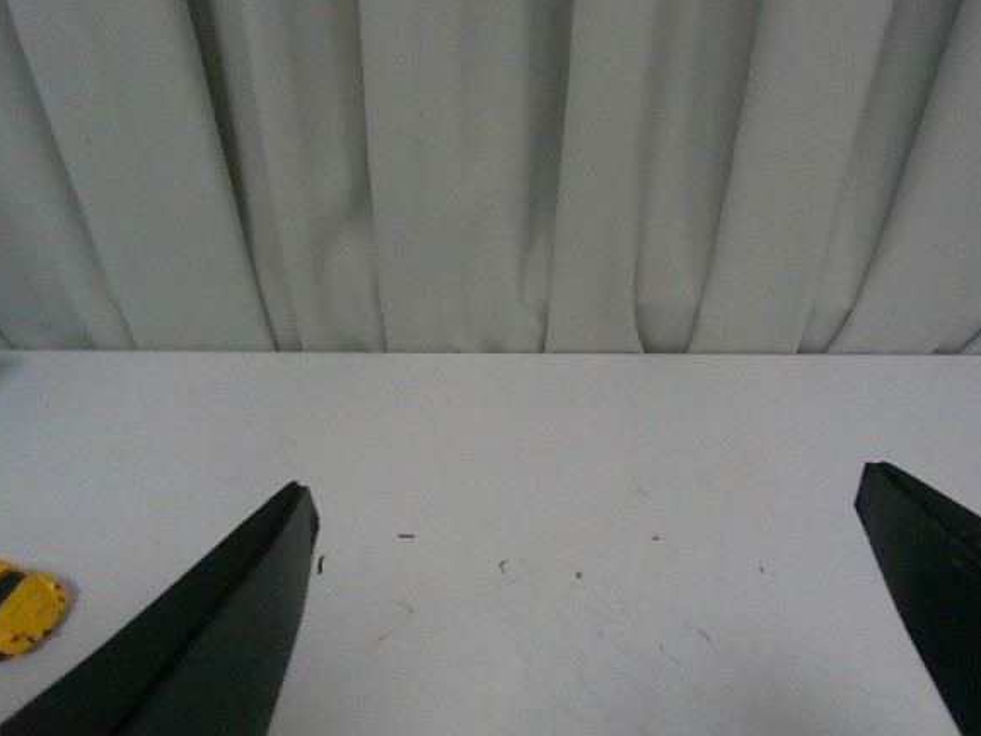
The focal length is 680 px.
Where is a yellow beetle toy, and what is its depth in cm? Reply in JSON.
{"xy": [5, 605], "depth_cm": 34.3}
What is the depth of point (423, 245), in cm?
54.9
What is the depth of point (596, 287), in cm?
56.9
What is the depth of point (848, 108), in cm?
45.9
